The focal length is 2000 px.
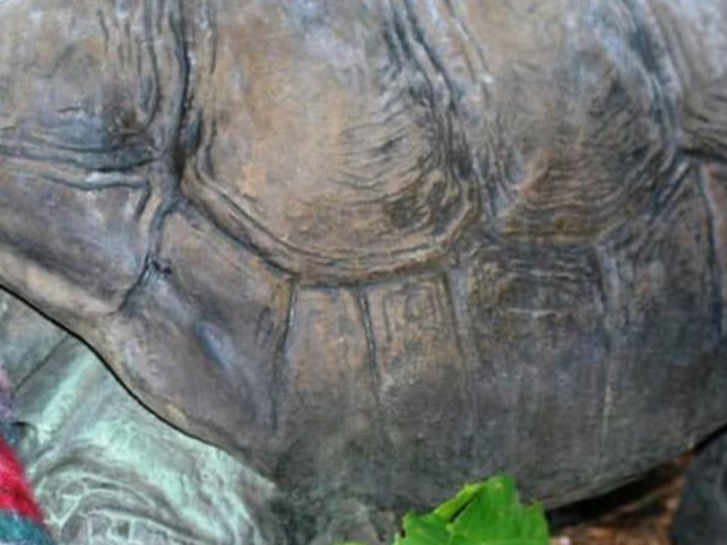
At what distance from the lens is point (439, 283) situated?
347 centimetres

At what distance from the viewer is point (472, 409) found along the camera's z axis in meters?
3.53

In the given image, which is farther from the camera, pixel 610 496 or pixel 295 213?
pixel 610 496

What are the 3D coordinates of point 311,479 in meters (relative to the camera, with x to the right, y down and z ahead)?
(-0.09, 0.36, 3.45)

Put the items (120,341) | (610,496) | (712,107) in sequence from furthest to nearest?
(610,496) → (712,107) → (120,341)

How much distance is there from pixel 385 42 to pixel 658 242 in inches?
25.9

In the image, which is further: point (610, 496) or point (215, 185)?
point (610, 496)

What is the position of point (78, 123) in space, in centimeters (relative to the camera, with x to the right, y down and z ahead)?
(-47, -25, 331)

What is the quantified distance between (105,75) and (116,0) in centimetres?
16

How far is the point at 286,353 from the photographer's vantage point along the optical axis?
11.0 feet

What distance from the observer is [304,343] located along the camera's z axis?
11.0 ft

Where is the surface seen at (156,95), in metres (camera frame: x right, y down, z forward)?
(-0.35, -0.30, 3.37)

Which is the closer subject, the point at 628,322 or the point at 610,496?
the point at 628,322

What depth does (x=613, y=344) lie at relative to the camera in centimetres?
368

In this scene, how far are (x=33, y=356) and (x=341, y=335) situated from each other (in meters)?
0.54

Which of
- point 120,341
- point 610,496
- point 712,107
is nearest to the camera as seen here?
point 120,341

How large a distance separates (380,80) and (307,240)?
330 mm

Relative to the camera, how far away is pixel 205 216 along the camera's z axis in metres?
3.32

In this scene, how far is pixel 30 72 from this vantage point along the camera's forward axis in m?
3.33

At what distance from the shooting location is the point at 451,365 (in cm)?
348

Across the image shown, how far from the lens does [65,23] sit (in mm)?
3372

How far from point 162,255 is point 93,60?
0.36 m

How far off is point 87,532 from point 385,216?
74cm
